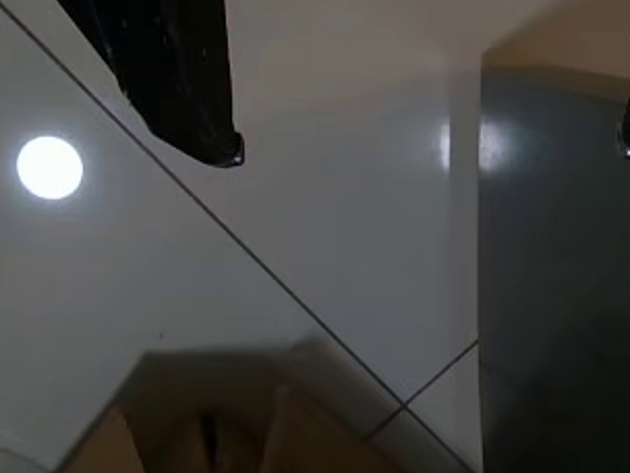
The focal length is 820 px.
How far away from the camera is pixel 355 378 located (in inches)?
30.11

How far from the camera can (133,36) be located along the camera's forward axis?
0.260 feet

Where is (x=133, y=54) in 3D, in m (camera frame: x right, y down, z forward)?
(-0.018, -0.018, 0.081)

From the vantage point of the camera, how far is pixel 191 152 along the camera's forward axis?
0.334 ft

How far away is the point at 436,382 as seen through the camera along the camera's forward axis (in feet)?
2.552

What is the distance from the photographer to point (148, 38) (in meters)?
0.080

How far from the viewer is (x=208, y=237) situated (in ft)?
2.352

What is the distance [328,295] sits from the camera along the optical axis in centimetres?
74.1

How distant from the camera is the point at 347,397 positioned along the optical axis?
0.769 meters

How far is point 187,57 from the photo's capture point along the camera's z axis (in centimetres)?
8.5
